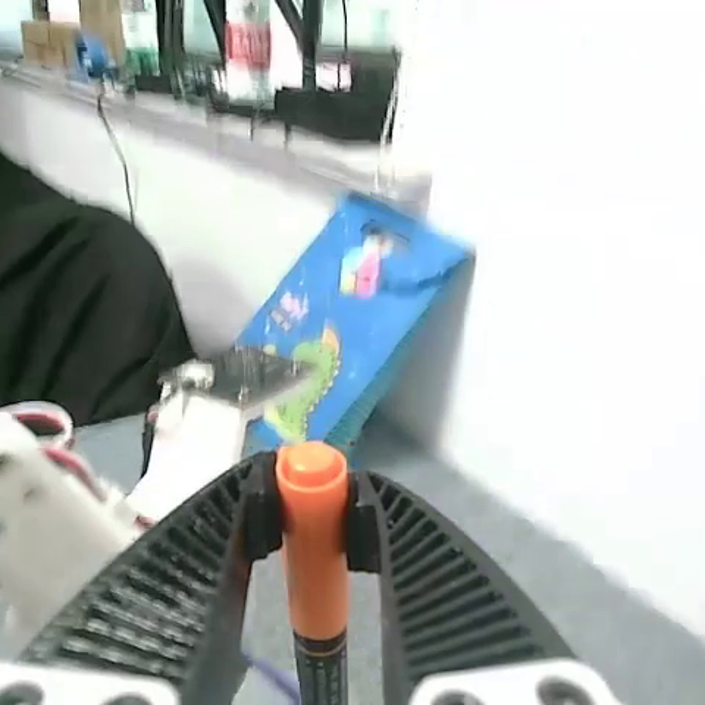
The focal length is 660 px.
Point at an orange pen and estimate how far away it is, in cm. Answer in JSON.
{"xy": [309, 469], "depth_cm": 11.7}
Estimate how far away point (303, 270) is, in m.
0.758
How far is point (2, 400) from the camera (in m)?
0.957
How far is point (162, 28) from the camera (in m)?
1.345
